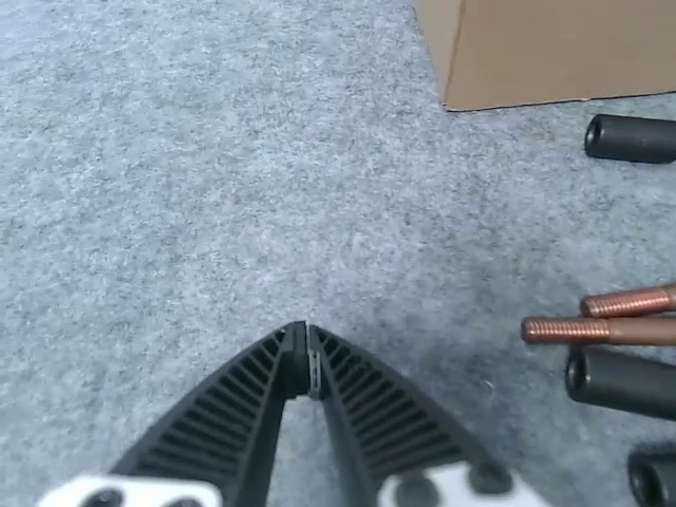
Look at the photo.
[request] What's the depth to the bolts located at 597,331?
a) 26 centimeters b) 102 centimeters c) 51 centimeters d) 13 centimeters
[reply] d)
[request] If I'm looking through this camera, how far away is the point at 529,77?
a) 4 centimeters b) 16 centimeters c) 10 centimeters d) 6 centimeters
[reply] b)
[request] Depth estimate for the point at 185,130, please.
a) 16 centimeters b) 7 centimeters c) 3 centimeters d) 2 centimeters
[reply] a)
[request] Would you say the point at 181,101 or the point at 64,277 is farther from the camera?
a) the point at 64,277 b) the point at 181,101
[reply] b)
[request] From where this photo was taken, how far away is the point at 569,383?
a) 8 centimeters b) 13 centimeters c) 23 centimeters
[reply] b)
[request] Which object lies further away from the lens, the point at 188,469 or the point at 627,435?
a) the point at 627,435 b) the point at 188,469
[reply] a)
